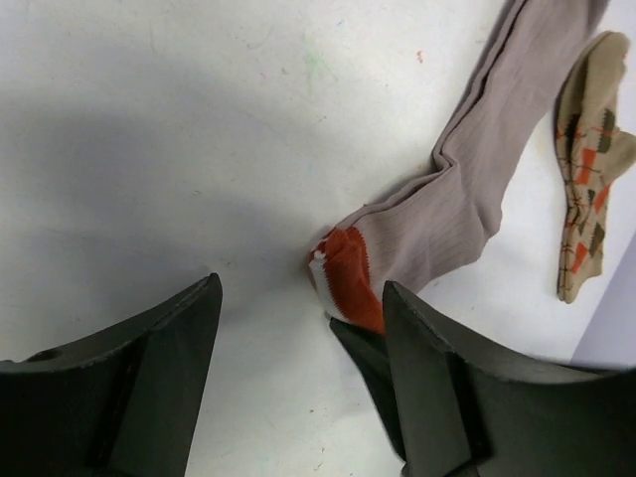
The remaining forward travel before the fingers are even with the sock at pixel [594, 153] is 19.9 centimeters.
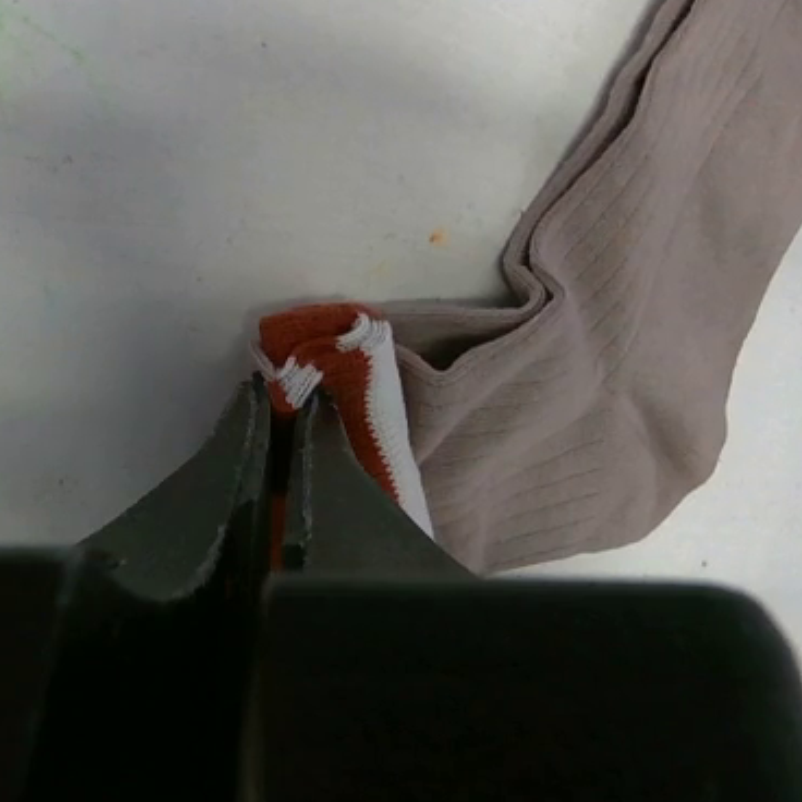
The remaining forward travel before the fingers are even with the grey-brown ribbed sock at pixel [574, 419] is 2.7 centimeters.
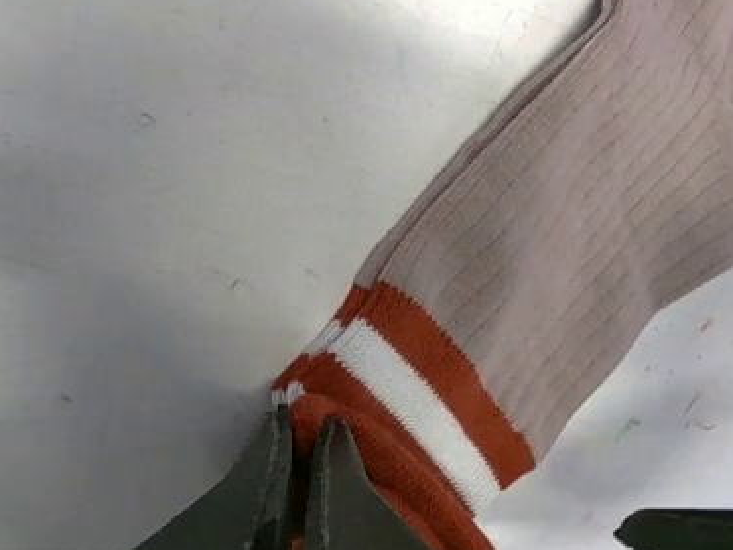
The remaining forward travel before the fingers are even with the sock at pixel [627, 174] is 6.8 centimeters.
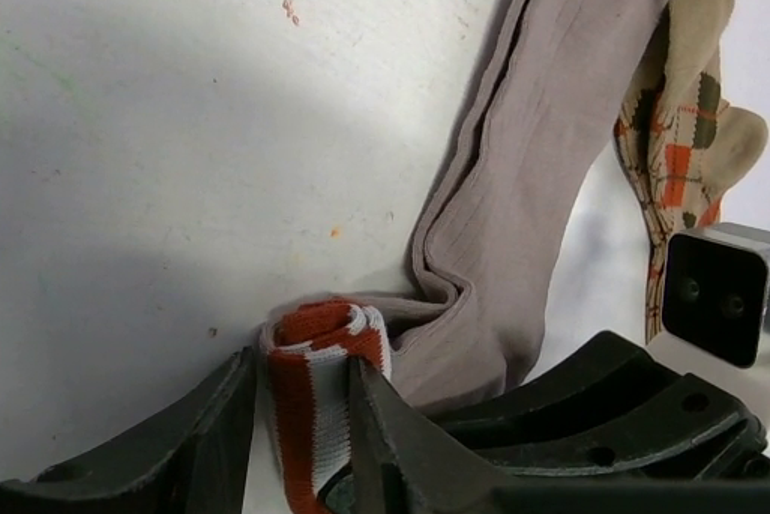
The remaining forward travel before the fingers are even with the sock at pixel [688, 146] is 16.3 centimeters.
